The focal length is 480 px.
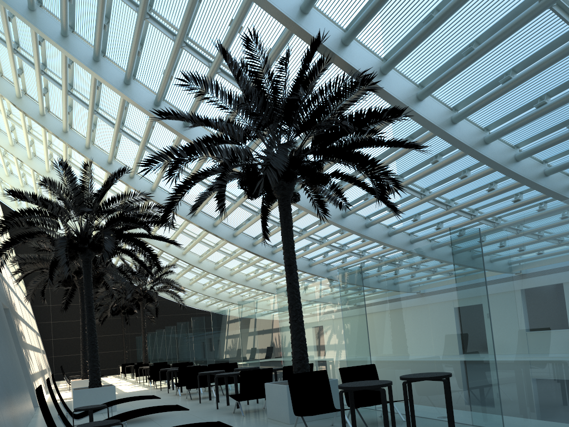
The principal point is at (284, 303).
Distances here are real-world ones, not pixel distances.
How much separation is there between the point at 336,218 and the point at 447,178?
402cm

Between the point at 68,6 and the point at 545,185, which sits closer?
the point at 545,185

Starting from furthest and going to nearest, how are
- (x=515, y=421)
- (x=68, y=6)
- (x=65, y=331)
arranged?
(x=65, y=331), (x=68, y=6), (x=515, y=421)

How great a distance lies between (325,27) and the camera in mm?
9227

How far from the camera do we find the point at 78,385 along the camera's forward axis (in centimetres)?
1753

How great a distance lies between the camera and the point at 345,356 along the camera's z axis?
9.63 metres

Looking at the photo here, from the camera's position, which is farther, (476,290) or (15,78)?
(15,78)

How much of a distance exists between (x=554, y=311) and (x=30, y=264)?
1814 cm

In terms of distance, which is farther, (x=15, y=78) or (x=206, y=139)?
(x=15, y=78)

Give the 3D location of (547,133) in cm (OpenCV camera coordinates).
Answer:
(569, -369, 1048)

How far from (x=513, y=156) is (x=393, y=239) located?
20.3ft

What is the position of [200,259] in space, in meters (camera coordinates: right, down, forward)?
(-4.51, -2.36, 26.10)

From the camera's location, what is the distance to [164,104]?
14.1 m

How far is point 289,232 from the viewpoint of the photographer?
29.7 ft

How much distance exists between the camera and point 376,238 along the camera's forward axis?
54.6ft

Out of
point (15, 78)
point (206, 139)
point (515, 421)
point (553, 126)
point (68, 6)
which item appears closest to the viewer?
point (515, 421)

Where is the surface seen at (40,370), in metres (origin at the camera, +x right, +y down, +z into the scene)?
(-11.25, 3.09, 22.37)

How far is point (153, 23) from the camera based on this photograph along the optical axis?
438 inches

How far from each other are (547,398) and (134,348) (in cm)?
3447

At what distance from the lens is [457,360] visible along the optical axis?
22.6 ft

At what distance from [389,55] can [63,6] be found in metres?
8.28

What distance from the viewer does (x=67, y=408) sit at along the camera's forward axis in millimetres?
9694

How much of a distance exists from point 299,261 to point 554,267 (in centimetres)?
1698
